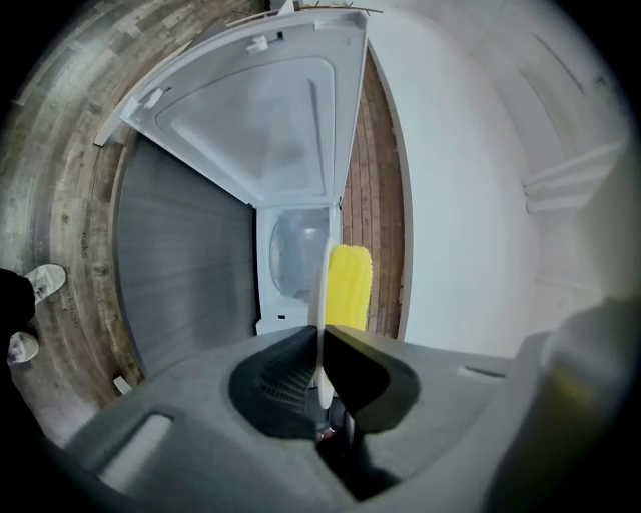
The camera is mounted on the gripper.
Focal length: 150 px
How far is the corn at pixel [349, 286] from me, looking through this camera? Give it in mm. 139 mm
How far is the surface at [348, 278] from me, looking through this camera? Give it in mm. 140 mm
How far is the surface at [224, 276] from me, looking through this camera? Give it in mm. 296 mm
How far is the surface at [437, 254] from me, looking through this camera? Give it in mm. 726 mm
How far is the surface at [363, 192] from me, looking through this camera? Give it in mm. 854 mm
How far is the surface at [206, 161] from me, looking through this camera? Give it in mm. 172 mm
